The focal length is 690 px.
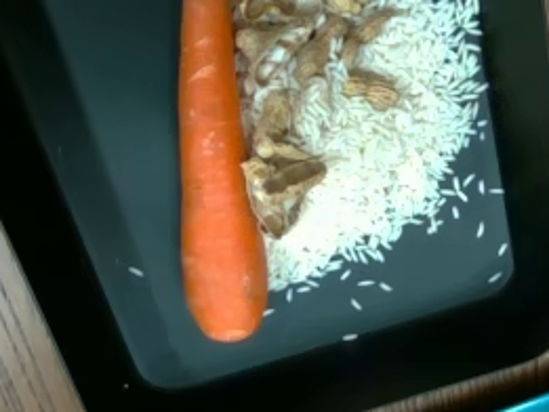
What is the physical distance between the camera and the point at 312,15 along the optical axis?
0.789 ft

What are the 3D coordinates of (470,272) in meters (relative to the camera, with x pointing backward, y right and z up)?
(-0.287, 0.085, -0.029)

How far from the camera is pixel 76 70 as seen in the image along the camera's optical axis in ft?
0.838

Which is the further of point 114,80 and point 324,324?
point 324,324

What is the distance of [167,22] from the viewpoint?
0.252m

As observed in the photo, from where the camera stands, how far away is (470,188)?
0.276 m

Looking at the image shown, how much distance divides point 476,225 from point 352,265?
55 millimetres

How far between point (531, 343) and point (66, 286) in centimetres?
17.9

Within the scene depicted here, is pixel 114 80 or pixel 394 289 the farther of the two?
pixel 394 289

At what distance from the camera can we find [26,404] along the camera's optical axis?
29.3 cm

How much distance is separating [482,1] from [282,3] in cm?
7.6

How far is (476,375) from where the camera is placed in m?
0.260

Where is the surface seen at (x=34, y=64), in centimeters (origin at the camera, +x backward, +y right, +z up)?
(-25.4, -8.2, 4.9)

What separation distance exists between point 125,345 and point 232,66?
121 millimetres

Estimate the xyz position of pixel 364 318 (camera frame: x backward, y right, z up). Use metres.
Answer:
(-0.290, 0.039, -0.048)

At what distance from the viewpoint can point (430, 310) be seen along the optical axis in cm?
29.0

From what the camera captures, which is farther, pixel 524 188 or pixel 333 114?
pixel 524 188

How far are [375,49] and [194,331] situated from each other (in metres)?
0.133

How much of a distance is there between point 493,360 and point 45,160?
18.7cm

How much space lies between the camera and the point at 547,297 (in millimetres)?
268

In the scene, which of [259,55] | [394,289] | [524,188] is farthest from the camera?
[394,289]

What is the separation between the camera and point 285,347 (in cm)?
29.1

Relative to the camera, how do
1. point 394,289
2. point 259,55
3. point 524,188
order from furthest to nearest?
point 394,289 > point 524,188 > point 259,55
